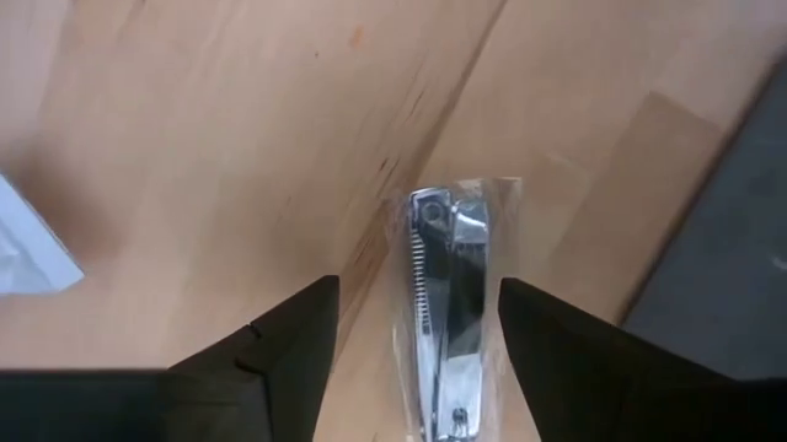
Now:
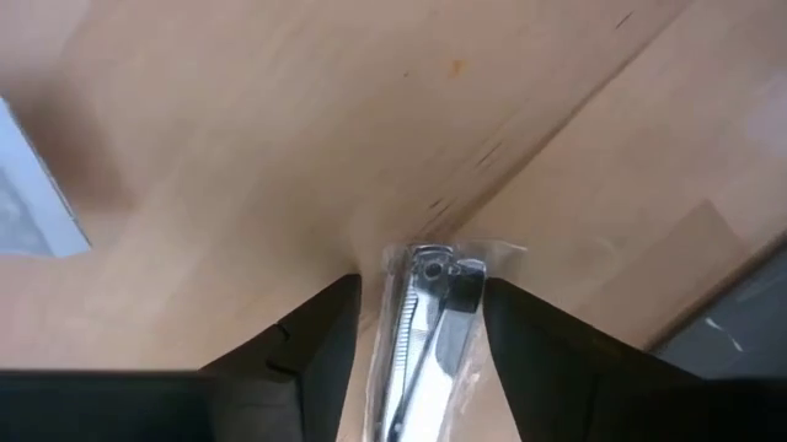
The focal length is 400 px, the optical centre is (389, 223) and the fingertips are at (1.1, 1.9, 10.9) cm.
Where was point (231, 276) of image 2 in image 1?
[219, 286]
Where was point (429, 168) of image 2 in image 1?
[366, 133]
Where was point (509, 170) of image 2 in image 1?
[442, 112]
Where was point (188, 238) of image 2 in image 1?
[173, 258]
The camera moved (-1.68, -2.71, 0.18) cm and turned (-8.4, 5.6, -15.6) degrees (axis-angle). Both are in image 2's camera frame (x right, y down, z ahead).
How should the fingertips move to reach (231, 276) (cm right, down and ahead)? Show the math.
Same point in image 1: (219, 286)
Lens distortion: small
Corrected for the turn = (219, 286) rotated by (8.4, -5.6, 15.6) degrees = (169, 174)
Disparity in y = 174 - 276 = -102 px
Pixels from centre = 174 - 223 = -49 px
Depth = (focal length * move down - pixels from centre * move ahead) / disparity = (400 * (-2.71) - (-49) * 0.18) / (-102) = (-1084 - (-8.82)) / (-102) = -1075.18 / (-102) = 10.5 cm
Right of the camera = (x - centre x) * depth / focal length = (231 - 389) * 10.5 / 400 = -4.1 cm
Down from the camera = (y - centre y) * depth / focal length = (276 - 223) * 10.5 / 400 = 1.4 cm
Offset = (right, down, depth) - fingertips = (-4.1, 1.4, 10.5) - (1.1, 1.9, 10.9) = (-5.2, -0.5, -0.4) cm
Between the fingers? no
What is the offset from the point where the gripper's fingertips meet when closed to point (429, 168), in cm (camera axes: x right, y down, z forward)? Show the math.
Same point in image 1: (366, 133)
Lens distortion: small
Corrected for the turn = (366, 133) rotated by (8.4, -5.6, 15.6) degrees = (360, 60)
Disparity in y = 60 - 168 = -108 px
Pixels from centre = 60 - 223 = -163 px
Depth = (focal length * move down - pixels from centre * move ahead) / disparity = (400 * (-2.71) - (-163) * 0.18) / (-108) = (-1084 - (-29.34)) / (-108) = -1054.66 / (-108) = 9.8 cm
Right of the camera = (x - centre x) * depth / focal length = (429 - 389) * 9.8 / 400 = 1.0 cm
Down from the camera = (y - centre y) * depth / focal length = (168 - 223) * 9.8 / 400 = -1.3 cm
Offset = (right, down, depth) - fingertips = (1.0, -1.3, 9.8) - (1.1, 1.9, 10.9) = (-0.1, -3.2, -1.1) cm
Between the fingers? no
